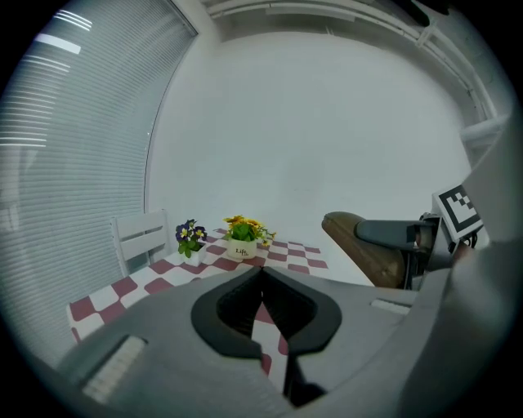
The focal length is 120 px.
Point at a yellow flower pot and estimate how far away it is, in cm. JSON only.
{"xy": [242, 250], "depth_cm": 37.0}
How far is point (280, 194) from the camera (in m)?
0.618
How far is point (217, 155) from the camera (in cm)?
64.2
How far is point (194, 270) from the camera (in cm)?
26.9
